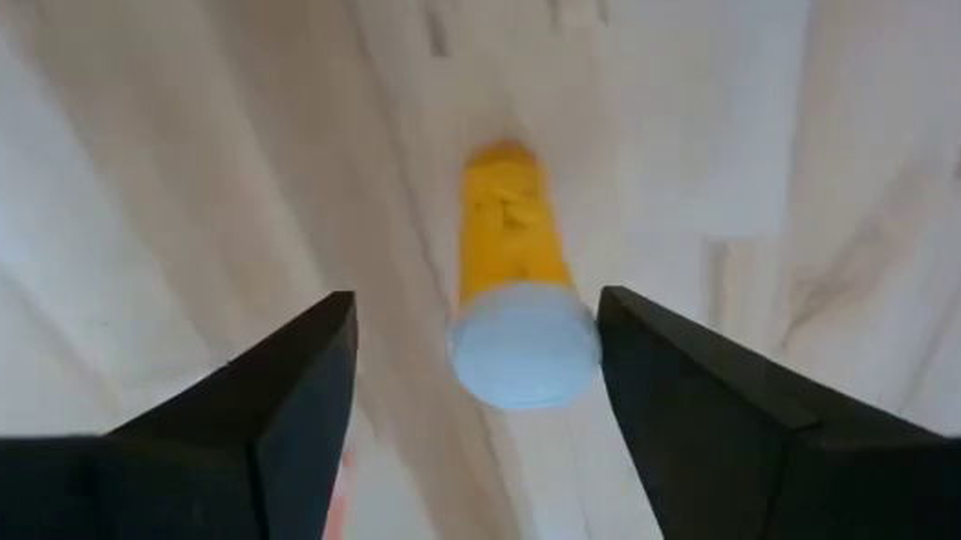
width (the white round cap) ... 2.5 cm
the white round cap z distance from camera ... 9.9 cm
